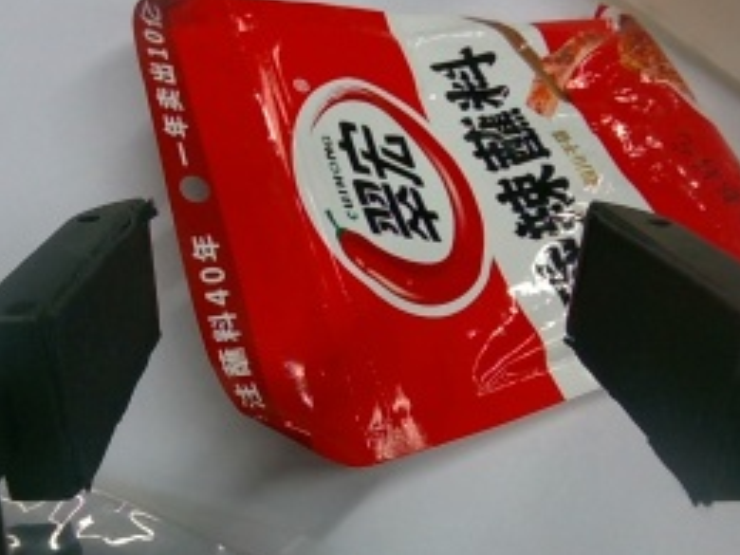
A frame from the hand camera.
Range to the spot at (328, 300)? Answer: about 165mm
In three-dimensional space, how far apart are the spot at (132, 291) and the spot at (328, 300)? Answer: about 74mm
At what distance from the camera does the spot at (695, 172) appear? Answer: about 225mm
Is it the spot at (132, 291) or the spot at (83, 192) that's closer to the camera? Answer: the spot at (132, 291)
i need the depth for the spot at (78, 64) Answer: about 198mm
